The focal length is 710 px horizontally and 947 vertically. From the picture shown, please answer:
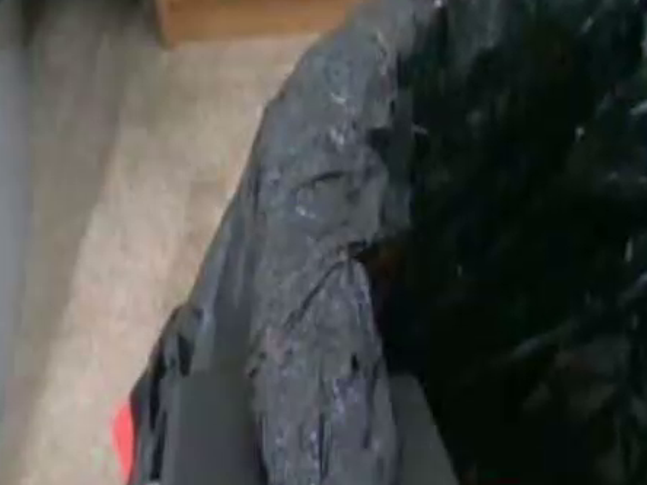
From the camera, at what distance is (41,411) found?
65.4 centimetres

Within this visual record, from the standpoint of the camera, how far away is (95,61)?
38.22 inches

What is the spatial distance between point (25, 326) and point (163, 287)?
150 mm

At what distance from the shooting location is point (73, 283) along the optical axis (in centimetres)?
74.6

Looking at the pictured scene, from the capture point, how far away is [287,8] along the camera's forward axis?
3.103 ft

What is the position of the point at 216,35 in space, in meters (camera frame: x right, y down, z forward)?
(-0.146, -0.206, 0.975)

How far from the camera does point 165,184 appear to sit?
0.822 metres

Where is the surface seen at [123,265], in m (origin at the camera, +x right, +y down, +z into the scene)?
(-0.217, 0.019, 0.755)

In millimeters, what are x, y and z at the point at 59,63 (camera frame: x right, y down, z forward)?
(-366, -186, 973)

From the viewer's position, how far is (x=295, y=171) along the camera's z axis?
12.9cm

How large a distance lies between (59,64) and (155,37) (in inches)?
5.37

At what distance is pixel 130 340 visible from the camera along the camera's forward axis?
0.697 metres

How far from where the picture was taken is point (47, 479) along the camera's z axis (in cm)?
61.2

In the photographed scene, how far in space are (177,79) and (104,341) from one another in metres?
0.330

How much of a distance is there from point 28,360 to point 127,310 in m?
0.108

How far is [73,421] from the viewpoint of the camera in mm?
646

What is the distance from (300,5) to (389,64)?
824 mm
